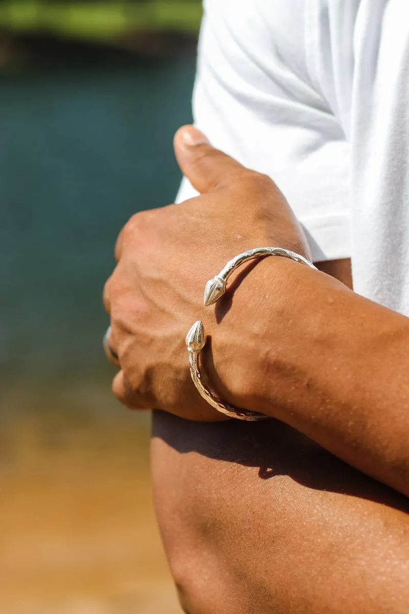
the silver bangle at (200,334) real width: 5.8 cm
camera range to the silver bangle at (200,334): 40.3 cm
